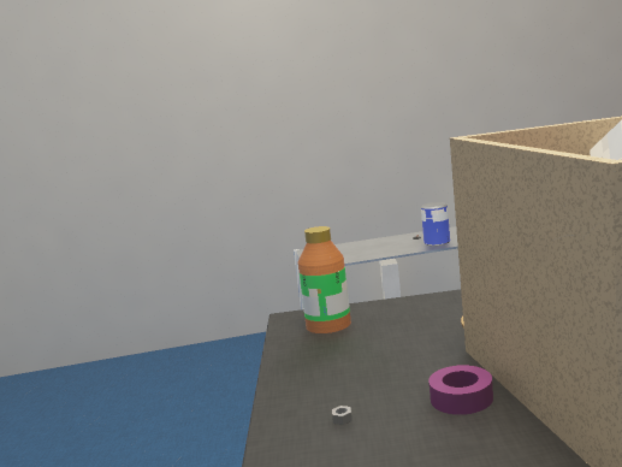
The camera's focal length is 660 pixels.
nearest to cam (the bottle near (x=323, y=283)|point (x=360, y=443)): Point (x=360, y=443)
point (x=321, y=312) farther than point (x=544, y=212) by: 31 centimeters
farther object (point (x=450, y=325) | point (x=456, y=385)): Point (x=450, y=325)
